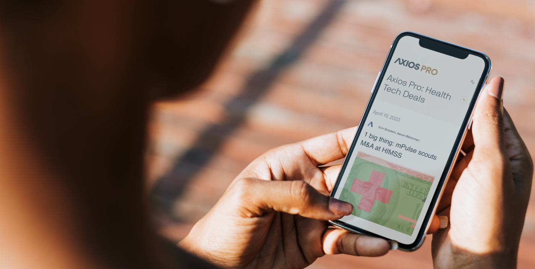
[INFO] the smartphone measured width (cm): 6.7
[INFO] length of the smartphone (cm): 13.6
